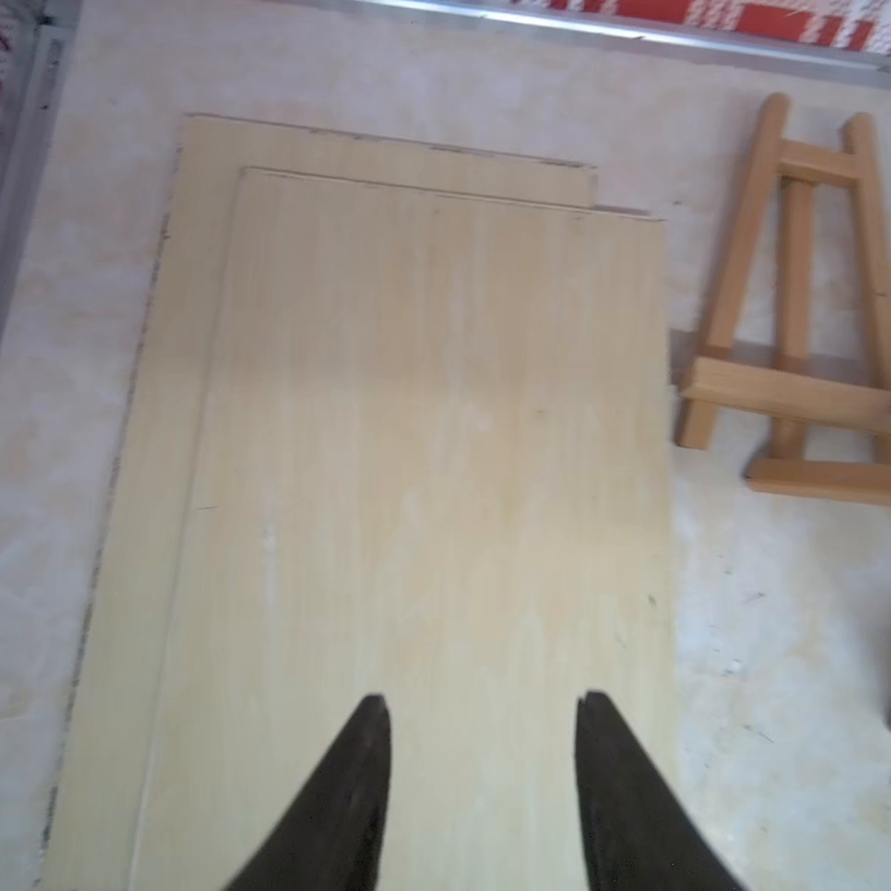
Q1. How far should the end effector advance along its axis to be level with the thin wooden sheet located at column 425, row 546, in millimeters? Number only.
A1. 194

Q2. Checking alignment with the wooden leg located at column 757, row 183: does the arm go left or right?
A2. right

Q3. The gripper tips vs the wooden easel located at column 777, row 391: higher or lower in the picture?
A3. lower

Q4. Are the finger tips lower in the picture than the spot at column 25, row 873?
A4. no

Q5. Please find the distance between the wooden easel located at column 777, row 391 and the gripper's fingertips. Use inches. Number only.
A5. 12.4

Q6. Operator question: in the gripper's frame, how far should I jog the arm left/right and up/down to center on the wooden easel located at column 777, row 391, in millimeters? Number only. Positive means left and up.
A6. [-196, -34]

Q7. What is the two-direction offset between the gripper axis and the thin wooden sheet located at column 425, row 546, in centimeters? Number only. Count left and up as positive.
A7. [+3.4, -11.2]

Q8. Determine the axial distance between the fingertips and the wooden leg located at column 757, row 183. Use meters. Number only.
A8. 0.358

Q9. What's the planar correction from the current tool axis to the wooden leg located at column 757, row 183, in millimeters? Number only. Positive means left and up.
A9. [-210, +80]

